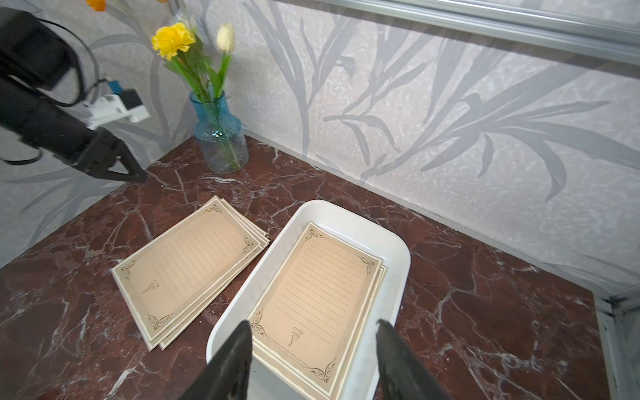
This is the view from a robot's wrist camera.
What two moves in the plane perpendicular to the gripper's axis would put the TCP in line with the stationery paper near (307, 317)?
0.012 m to the left; 0.290 m down
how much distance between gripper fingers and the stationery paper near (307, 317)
About 0.371 m
